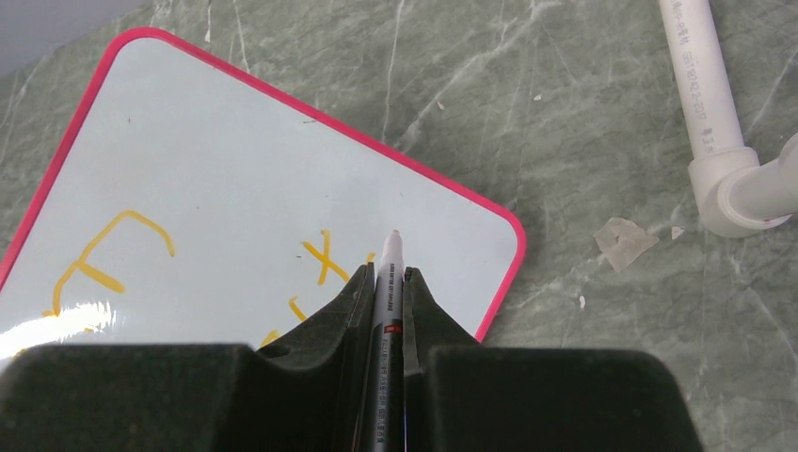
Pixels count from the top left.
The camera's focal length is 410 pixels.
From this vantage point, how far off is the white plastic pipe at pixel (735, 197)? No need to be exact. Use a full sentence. The white plastic pipe at pixel (735, 197) appears at a camera distance of 22 cm.
